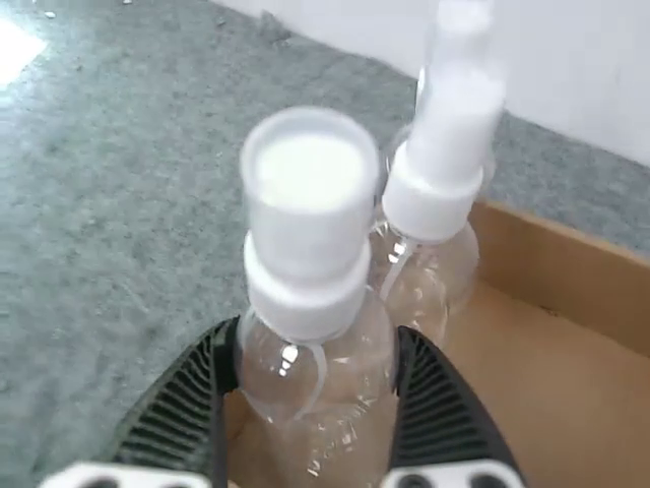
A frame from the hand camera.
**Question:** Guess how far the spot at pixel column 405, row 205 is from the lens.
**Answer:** The spot at pixel column 405, row 205 sits about 13.6 cm away.

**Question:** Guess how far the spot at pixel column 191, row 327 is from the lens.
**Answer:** The spot at pixel column 191, row 327 sits about 23.9 cm away.

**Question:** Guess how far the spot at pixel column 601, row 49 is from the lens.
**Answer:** The spot at pixel column 601, row 49 sits about 30.8 cm away.

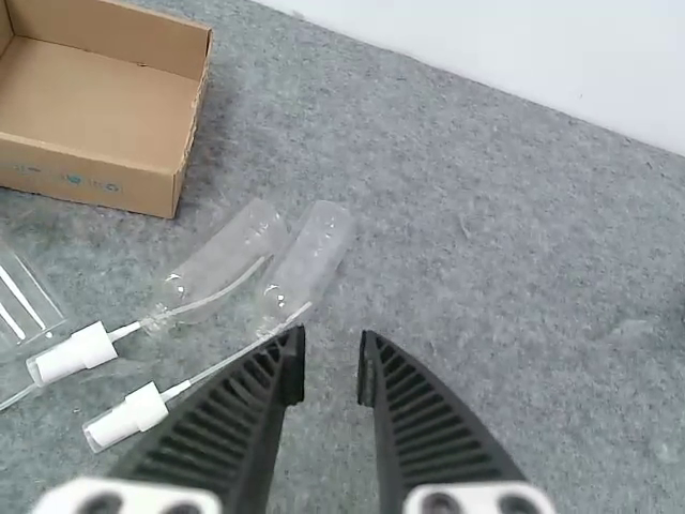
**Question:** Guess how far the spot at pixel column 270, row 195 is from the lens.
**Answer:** The spot at pixel column 270, row 195 sits about 37.8 cm away.

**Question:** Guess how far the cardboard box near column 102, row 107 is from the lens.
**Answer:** The cardboard box near column 102, row 107 sits about 37.9 cm away.

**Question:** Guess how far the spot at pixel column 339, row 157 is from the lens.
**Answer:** The spot at pixel column 339, row 157 sits about 41.8 cm away.

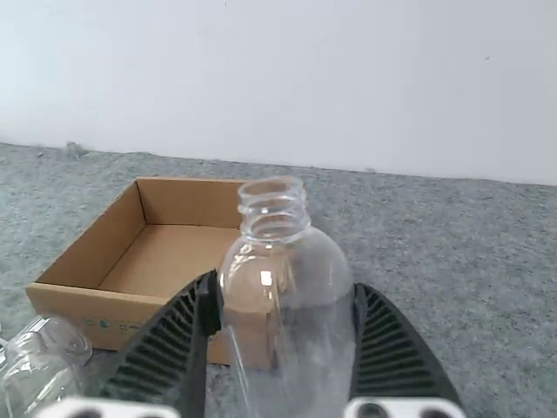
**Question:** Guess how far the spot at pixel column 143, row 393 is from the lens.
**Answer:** The spot at pixel column 143, row 393 sits about 8.3 cm away.

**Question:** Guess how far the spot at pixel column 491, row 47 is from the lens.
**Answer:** The spot at pixel column 491, row 47 sits about 35.2 cm away.

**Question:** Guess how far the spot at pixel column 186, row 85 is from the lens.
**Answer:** The spot at pixel column 186, row 85 sits about 44.9 cm away.

